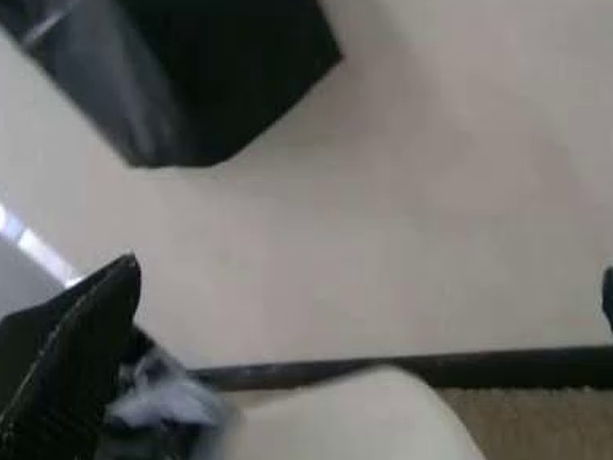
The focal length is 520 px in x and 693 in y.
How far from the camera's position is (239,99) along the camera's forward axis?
34.0 centimetres

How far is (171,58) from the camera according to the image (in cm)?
32.8

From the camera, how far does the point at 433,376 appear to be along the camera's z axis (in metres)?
0.648

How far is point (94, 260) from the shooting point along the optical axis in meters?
0.791

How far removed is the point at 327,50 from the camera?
1.052 ft

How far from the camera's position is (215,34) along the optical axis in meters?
0.322

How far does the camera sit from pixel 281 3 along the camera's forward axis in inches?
12.16

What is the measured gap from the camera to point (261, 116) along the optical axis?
346mm
